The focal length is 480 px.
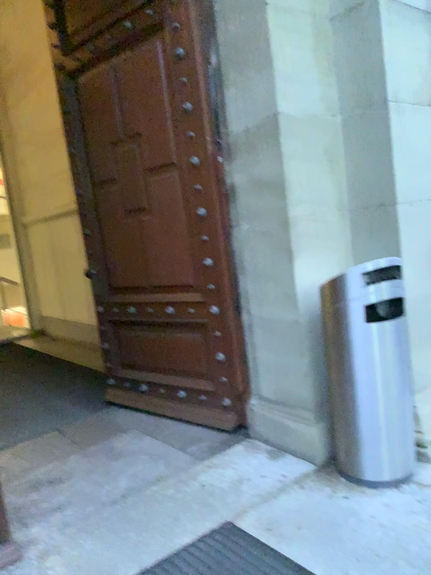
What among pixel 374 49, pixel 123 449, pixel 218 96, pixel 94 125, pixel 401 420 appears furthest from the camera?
pixel 94 125

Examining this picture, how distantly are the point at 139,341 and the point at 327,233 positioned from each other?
1.69 m

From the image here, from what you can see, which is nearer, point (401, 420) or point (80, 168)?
point (401, 420)

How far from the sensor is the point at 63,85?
3721 mm

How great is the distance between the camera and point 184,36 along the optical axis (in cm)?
281

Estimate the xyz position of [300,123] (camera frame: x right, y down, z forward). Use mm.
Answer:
(435, -794, 2408)

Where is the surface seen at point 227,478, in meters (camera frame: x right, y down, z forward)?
(0.06, 0.99, 2.39)

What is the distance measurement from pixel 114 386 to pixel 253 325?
152 centimetres

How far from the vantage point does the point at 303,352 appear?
8.16ft

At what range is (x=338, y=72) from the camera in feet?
8.37

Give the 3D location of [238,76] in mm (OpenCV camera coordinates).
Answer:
(124, -1085, 2533)

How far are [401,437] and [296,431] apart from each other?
55 centimetres

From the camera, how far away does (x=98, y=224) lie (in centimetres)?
366

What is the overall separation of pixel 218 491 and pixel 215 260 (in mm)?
1293

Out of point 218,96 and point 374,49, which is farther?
point 218,96

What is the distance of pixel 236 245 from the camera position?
9.19 feet

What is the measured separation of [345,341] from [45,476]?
6.04 feet

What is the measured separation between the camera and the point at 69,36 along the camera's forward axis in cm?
352

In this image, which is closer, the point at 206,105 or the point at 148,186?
the point at 206,105

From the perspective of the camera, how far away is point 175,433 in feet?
10.2

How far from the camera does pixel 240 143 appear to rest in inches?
102

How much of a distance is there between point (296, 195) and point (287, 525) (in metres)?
1.51

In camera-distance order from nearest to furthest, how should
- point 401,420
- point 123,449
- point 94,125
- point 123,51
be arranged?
point 401,420 < point 123,449 < point 123,51 < point 94,125
